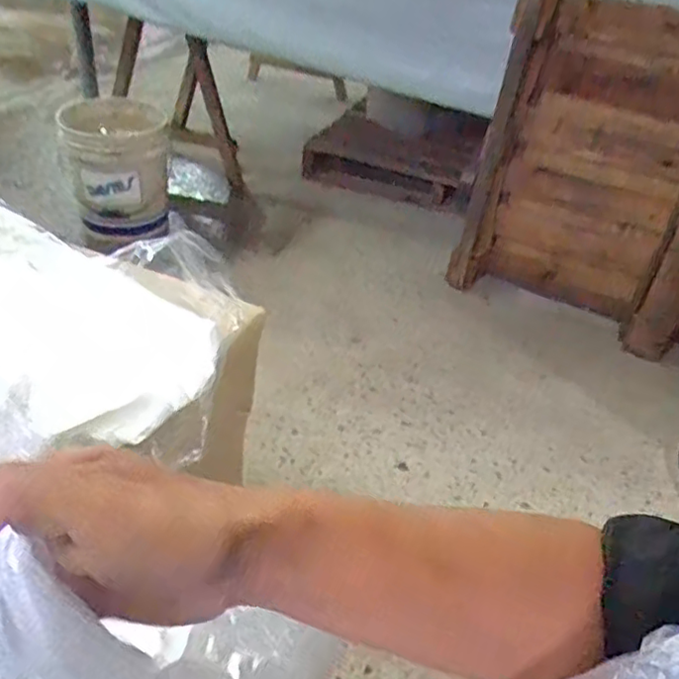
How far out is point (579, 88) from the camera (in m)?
1.409

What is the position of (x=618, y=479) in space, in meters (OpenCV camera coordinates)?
(0.593, 0.298, 1.358)

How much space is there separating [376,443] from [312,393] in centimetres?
19.7

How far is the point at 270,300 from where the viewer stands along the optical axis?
1643 mm

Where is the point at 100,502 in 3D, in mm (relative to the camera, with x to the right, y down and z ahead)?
(-71, 49, 191)

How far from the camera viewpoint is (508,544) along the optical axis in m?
0.289

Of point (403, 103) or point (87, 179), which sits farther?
point (403, 103)

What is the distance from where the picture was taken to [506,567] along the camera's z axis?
27.9 cm

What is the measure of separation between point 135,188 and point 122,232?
15.9 cm

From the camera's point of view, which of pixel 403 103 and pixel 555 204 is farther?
pixel 403 103

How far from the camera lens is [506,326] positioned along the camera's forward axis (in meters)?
1.693

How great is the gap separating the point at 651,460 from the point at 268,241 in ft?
4.133

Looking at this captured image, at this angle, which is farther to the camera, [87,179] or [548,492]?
[87,179]

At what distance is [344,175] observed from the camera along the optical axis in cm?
224.9

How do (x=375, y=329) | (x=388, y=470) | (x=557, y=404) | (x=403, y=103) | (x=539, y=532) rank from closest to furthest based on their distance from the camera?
(x=539, y=532), (x=388, y=470), (x=557, y=404), (x=375, y=329), (x=403, y=103)

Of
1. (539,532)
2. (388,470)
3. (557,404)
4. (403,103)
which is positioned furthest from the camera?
(403,103)

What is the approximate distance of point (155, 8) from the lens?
2.107 m

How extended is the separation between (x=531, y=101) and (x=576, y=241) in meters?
0.396

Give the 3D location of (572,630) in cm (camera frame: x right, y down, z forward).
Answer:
(10.0, 12.5, 27.4)

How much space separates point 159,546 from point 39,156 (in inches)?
97.48

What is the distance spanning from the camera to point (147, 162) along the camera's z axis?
170.8 centimetres

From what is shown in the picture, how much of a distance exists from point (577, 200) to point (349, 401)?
843 millimetres

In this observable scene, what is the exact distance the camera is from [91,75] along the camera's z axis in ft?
7.801
